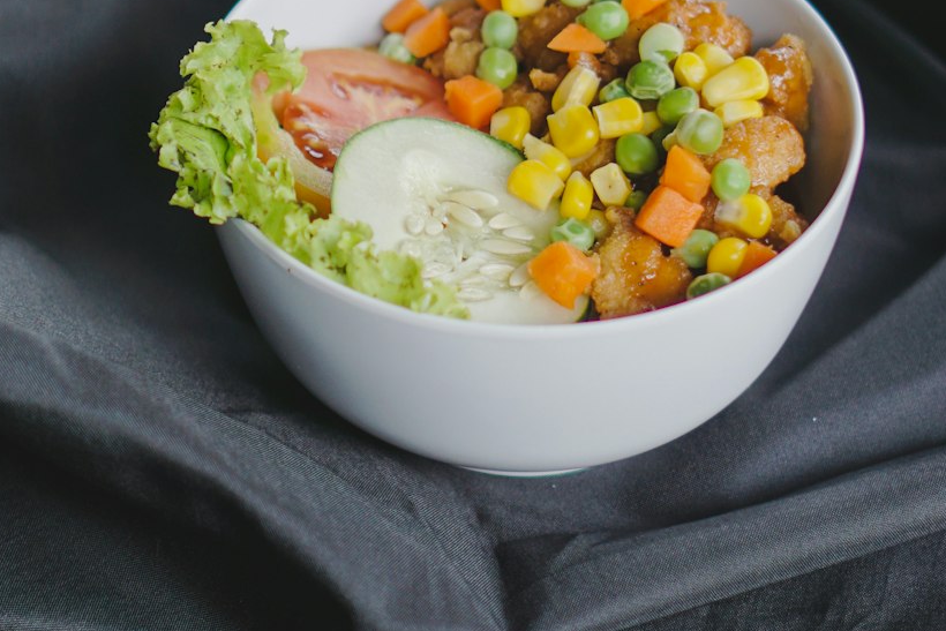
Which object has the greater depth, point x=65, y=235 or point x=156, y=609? Point x=65, y=235, I'd say.
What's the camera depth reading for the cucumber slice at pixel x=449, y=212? About 543 millimeters from the camera.
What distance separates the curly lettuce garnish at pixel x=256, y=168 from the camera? I'd say 527 millimeters.
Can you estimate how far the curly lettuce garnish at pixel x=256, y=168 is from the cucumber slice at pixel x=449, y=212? The distance is about 44 millimeters.
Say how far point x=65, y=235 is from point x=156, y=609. Best guess: 115 millimeters.
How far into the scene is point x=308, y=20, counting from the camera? About 593 millimeters from the camera.
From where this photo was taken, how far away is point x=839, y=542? Estimated at 530 millimeters.
